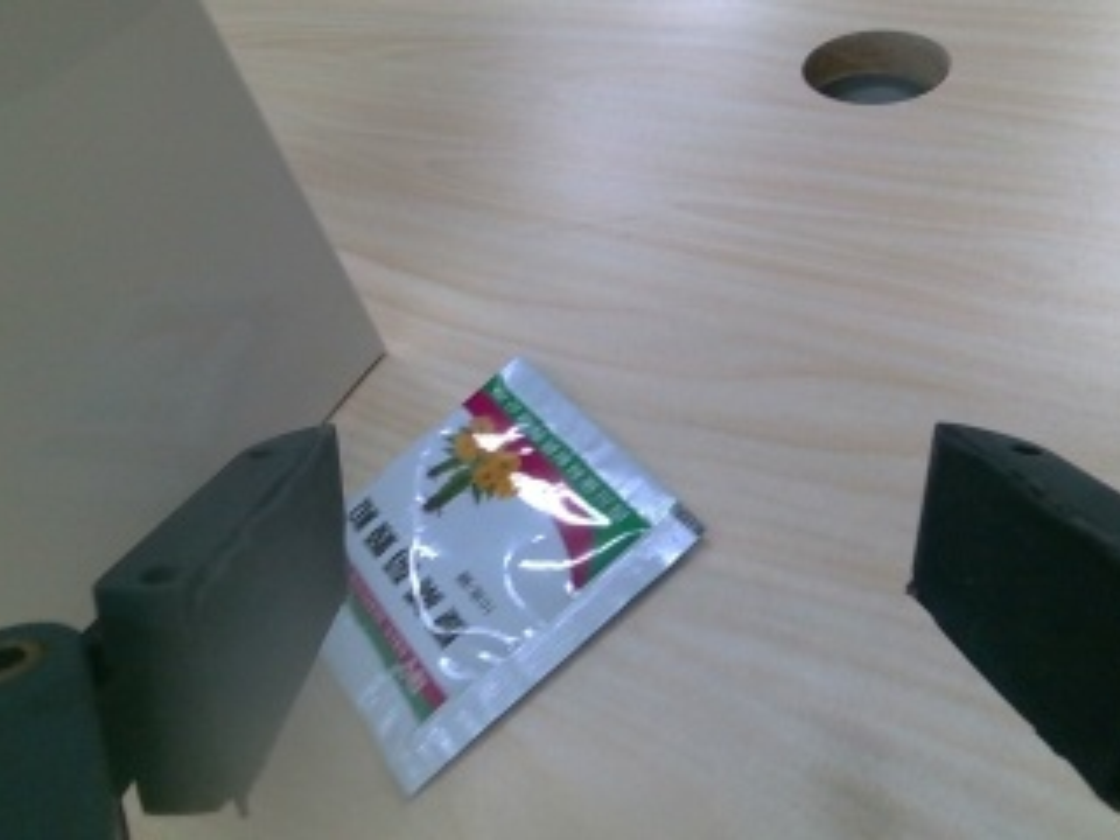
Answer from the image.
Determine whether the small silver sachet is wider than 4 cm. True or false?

True

